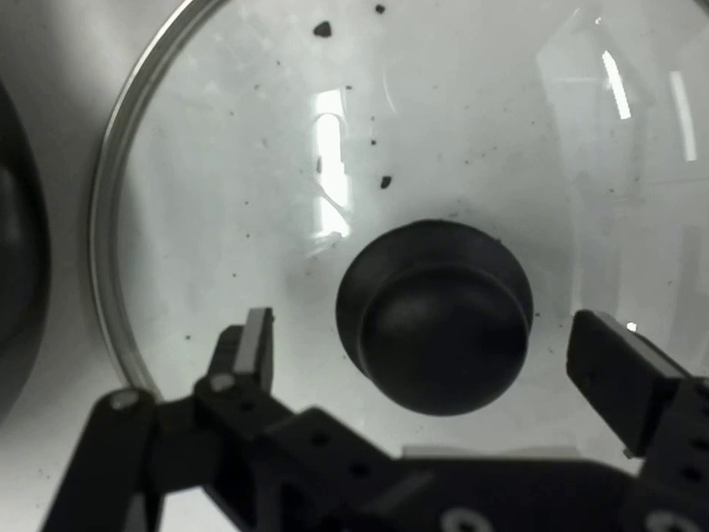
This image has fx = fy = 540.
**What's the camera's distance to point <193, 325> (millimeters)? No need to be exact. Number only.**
213

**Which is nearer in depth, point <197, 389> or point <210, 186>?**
point <197, 389>

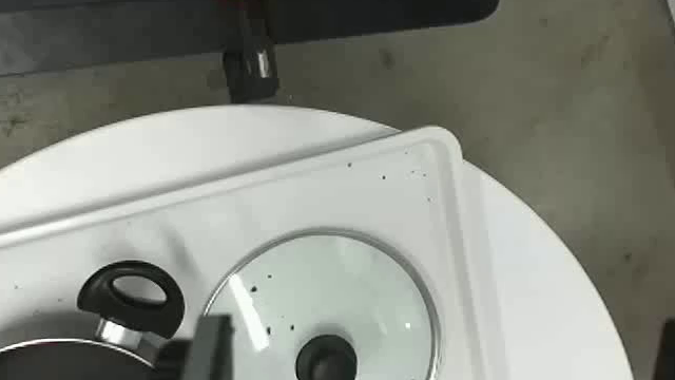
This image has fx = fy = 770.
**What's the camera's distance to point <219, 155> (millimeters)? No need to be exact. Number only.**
713

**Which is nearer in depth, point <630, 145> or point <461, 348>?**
point <461, 348>

